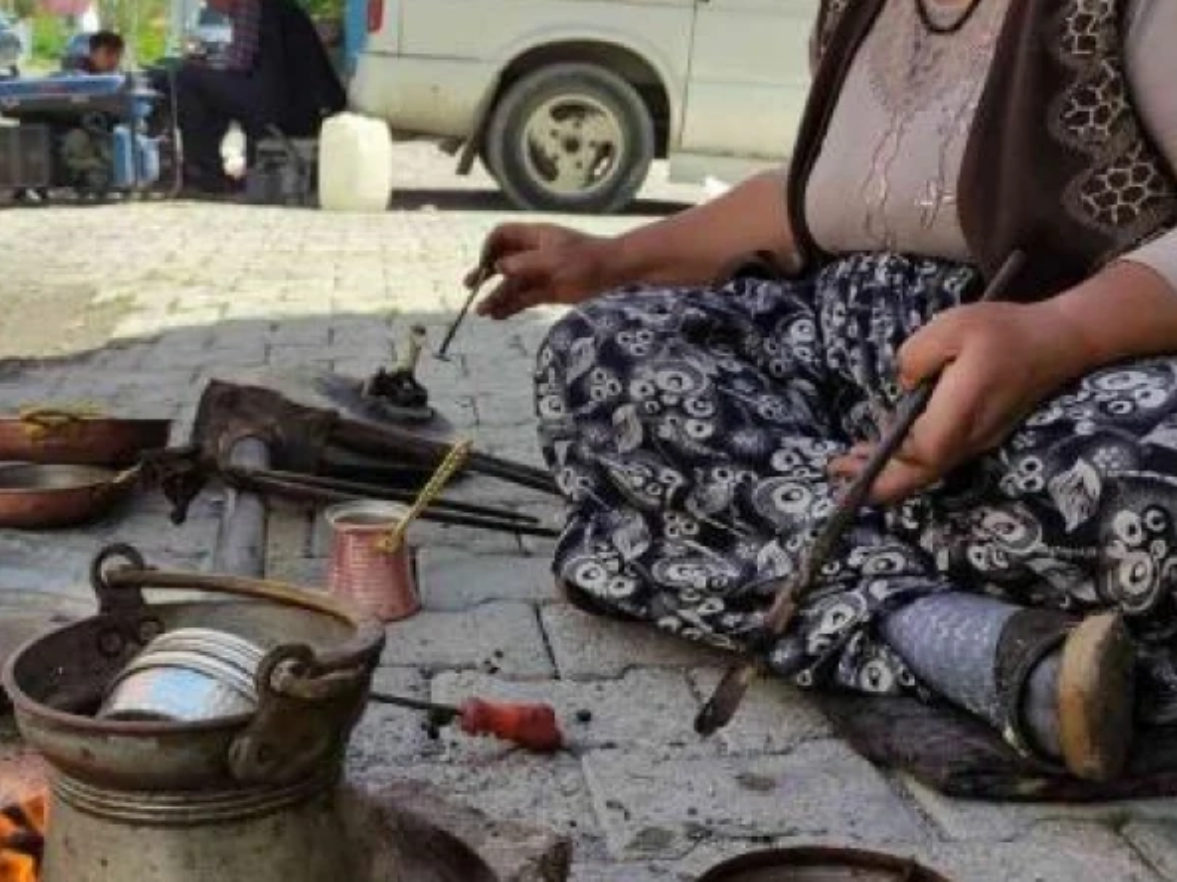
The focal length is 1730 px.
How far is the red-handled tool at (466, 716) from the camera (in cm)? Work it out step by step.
Edge pixels: (370, 700), (558, 715)
Real size across the view ≈ 24.3 cm
Size in the image = √((558 − 370)² + (715 − 700)²) = 189 px
Depth = focal length × real size ÷ size in the image = 1730 × 24.3 ÷ 189 = 222.4 cm
